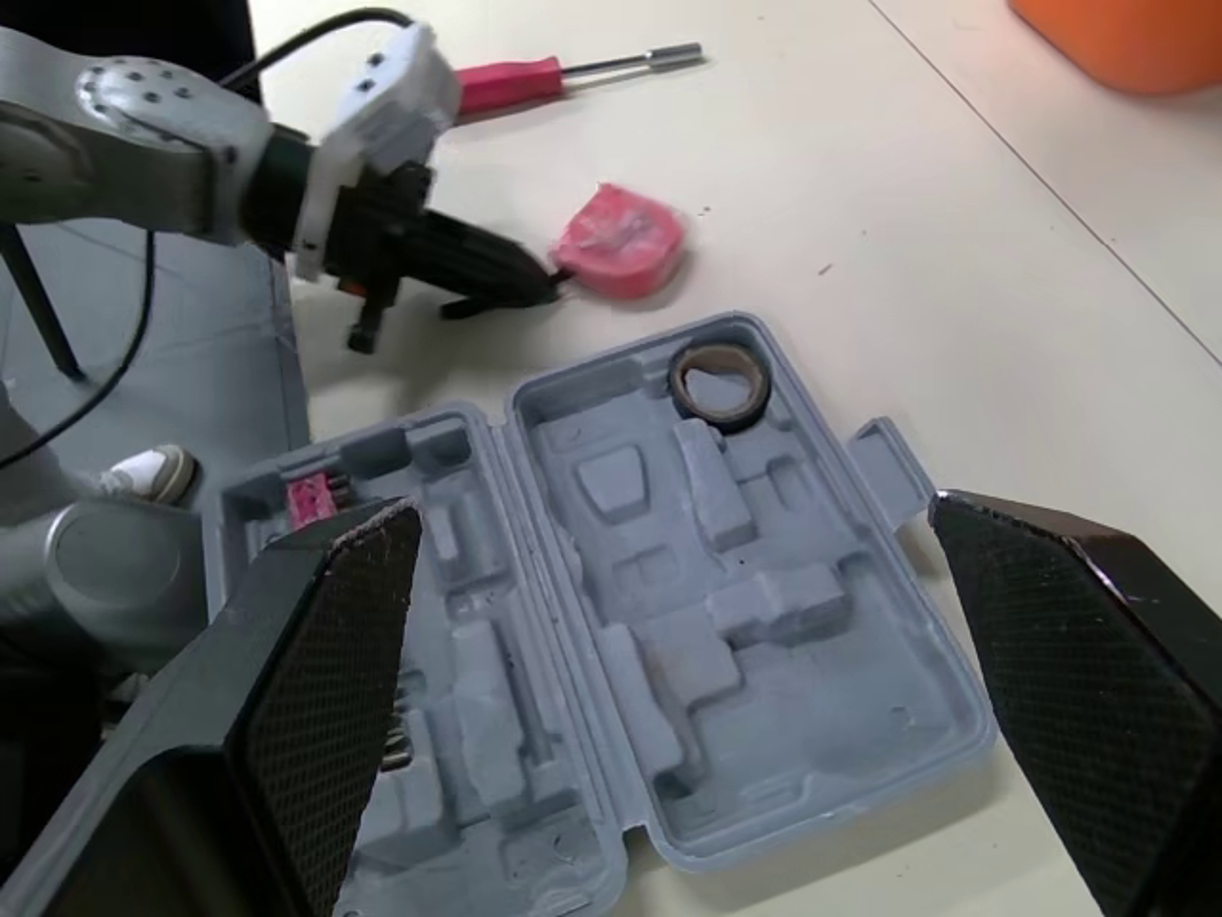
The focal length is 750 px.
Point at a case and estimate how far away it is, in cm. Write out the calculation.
Pixel: (676, 631)
Endpoints: (520, 387), (672, 864)
Span in the image = √((672 − 520)² + (864 − 387)²) = 501 px
True span ≈ 19.1 cm
Depth = focal length × true span ÷ span in the image = 750 × 19.1 ÷ 501 = 28.6 cm
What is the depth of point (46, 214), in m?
0.285
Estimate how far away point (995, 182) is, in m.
0.410
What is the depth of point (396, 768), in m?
0.251
